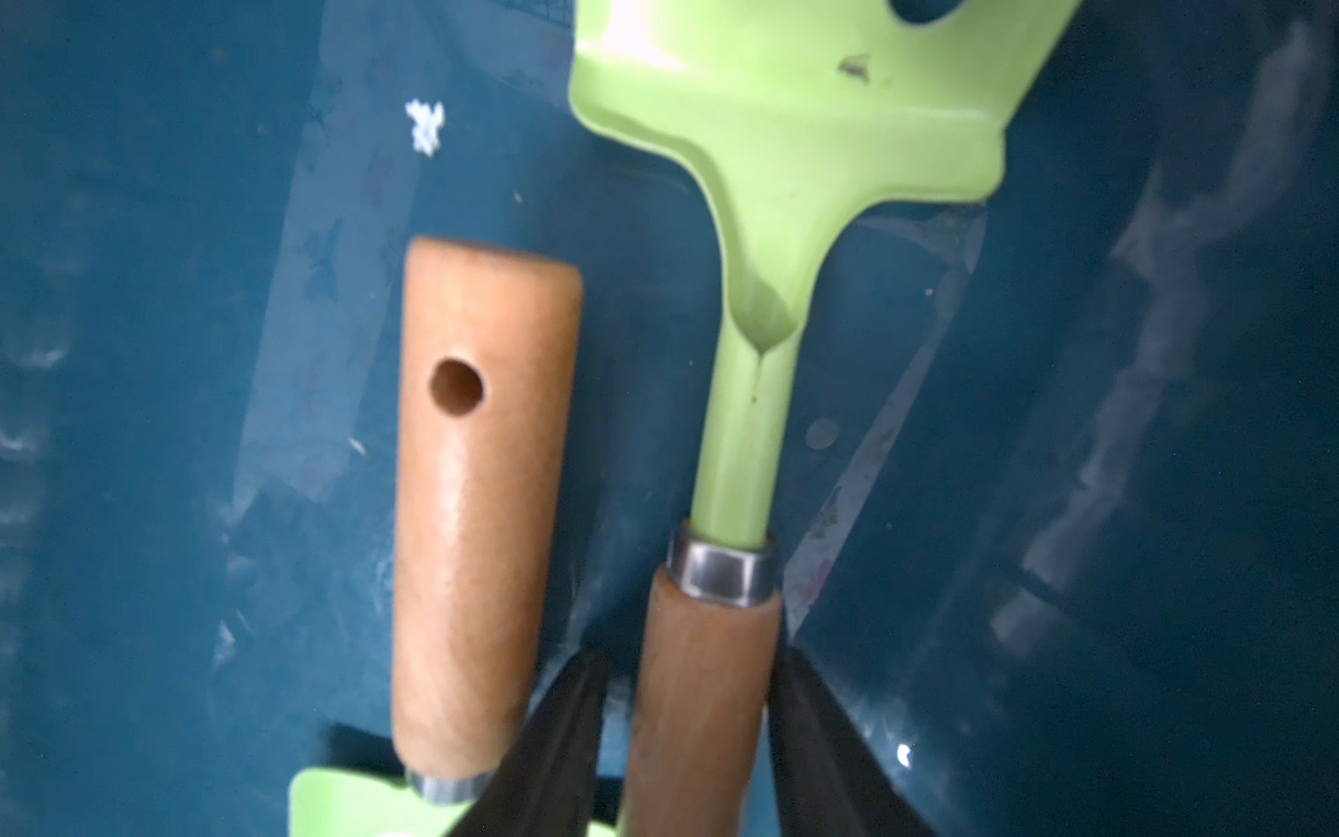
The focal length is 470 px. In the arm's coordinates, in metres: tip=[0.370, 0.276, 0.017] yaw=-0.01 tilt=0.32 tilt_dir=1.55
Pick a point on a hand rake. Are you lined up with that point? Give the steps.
Hand rake: at (782, 144)
Spot straight below the gripper: (675, 682)
Offset right in the picture ≈ 0.015 m
Offset up in the picture ≈ 0.092 m
Picture right, in the arm's axes = (cos(yaw), sin(yaw)) = (cos(-0.01), sin(-0.01)) = (1.000, -0.010)
Picture up, in the arm's axes = (-sin(yaw), cos(yaw)) = (0.010, 1.000)
Move = offset right × picture right + offset up × picture up = 0.015 × (1.000, -0.010) + 0.092 × (0.010, 1.000) = (0.016, 0.092) m
Target = tip + move = (0.370, 0.276) + (0.016, 0.092) = (0.386, 0.368) m
Length of the move = √(0.016² + 0.092²) = 0.093 m
Lined up (within 0.02 m)? 0.093 ≥ 0.02, so no
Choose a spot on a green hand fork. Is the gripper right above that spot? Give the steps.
Green hand fork: at (477, 470)
Spot straight below the gripper: (675, 682)
Offset right in the picture ≈ -0.027 m
Offset up in the picture ≈ 0.048 m
Picture right, in the arm's axes = (cos(yaw), sin(yaw)) = (cos(-0.01), sin(-0.01)) = (1.000, -0.010)
Picture up, in the arm's axes = (-sin(yaw), cos(yaw)) = (0.010, 1.000)
Move = offset right × picture right + offset up × picture up = -0.027 × (1.000, -0.010) + 0.048 × (0.010, 1.000) = (-0.027, 0.048) m
Target = tip + move = (0.370, 0.276) + (-0.027, 0.048) = (0.343, 0.324) m
Length of the move = √((-0.027)² + 0.048²) = 0.055 m
Lined up (within 0.02 m)? 0.055 ≥ 0.02, so no
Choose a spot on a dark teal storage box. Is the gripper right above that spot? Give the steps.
Dark teal storage box: at (181, 361)
Spot straight below the gripper: (675, 682)
Offset right in the picture ≈ -0.092 m
Offset up in the picture ≈ 0.060 m
Picture right, in the arm's axes = (cos(yaw), sin(yaw)) = (cos(-0.01), sin(-0.01)) = (1.000, -0.010)
Picture up, in the arm's axes = (-sin(yaw), cos(yaw)) = (0.010, 1.000)
Move = offset right × picture right + offset up × picture up = -0.092 × (1.000, -0.010) + 0.060 × (0.010, 1.000) = (-0.091, 0.061) m
Target = tip + move = (0.370, 0.276) + (-0.091, 0.061) = (0.279, 0.337) m
Length of the move = √((-0.091)² + 0.061²) = 0.110 m
Lined up (within 0.02 m)? 0.110 ≥ 0.02, so no
